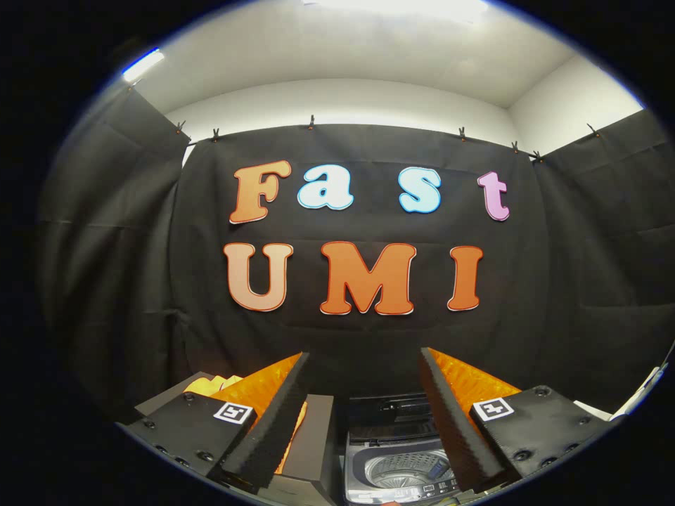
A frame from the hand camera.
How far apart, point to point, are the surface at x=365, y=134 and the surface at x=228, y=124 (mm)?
approx. 1000 mm
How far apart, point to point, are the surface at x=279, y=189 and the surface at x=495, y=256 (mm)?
approx. 1082 mm
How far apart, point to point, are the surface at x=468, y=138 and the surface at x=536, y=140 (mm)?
approx. 881 mm
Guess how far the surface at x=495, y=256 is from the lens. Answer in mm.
approx. 897 mm
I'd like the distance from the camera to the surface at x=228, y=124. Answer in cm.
approx. 118.5 cm
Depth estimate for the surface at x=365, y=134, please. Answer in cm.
approx. 101.7 cm
